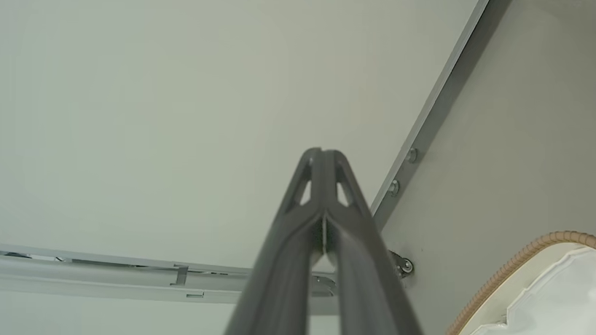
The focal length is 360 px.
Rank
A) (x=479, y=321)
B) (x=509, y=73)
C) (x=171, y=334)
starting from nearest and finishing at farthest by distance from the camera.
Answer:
(x=479, y=321)
(x=509, y=73)
(x=171, y=334)

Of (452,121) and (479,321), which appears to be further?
(452,121)

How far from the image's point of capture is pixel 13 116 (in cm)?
63.1

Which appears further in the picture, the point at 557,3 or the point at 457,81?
the point at 457,81

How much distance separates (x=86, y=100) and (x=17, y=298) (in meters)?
0.399

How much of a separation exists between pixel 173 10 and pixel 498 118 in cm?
59.6

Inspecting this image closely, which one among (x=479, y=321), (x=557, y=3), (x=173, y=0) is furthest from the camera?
(x=173, y=0)

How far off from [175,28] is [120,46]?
0.320 feet

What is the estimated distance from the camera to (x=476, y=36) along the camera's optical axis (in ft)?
2.316

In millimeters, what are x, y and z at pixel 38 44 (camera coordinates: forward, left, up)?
(567, 422, 199)

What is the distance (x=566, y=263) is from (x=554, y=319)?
0.087 metres

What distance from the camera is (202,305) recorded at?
798mm

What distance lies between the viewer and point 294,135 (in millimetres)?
734

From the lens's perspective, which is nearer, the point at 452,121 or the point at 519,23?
the point at 519,23

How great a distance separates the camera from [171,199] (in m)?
0.797

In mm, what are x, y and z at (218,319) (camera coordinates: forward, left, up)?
(790, 165, -318)

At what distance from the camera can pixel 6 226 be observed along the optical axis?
777mm

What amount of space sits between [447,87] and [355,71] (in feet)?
0.860

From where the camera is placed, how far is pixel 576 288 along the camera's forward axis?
1.283ft

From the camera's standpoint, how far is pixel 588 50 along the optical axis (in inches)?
18.67

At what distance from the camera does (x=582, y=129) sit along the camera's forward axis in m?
0.475

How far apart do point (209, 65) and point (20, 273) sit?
567 millimetres

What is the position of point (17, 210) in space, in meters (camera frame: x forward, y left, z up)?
(0.755, 0.580, -0.088)
